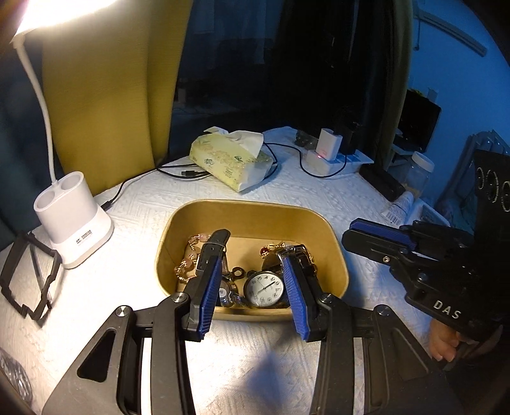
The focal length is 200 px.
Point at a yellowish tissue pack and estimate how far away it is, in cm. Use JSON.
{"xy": [234, 157], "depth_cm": 28.3}
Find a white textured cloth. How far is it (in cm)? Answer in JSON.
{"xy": [247, 368], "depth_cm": 12.8}
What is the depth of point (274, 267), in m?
0.187
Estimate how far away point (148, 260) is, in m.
0.196
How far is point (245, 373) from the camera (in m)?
0.124
